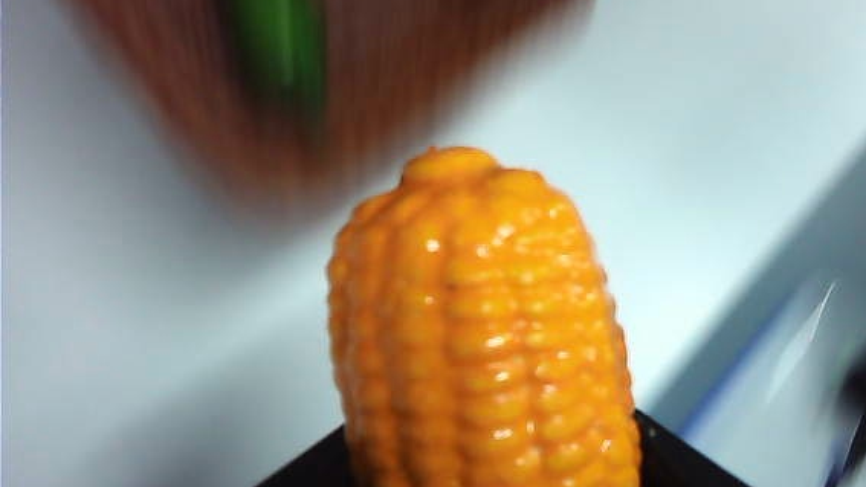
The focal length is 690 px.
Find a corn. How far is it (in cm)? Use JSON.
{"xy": [486, 416], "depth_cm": 9.2}
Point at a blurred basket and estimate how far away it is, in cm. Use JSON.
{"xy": [368, 34], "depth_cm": 37.8}
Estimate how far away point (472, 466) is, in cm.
9.2
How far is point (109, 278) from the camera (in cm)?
32.6
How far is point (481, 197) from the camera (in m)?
0.098
